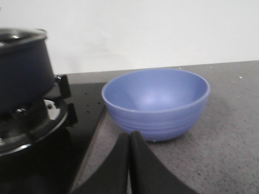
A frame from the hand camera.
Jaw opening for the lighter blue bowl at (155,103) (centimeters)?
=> Somewhere near 12 centimeters.
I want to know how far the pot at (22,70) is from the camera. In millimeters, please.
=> The camera is 268 millimeters from the pot at (22,70).
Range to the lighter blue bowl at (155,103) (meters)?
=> That's 0.35 meters.
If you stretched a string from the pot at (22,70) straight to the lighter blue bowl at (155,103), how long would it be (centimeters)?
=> It comes to 21 centimeters.
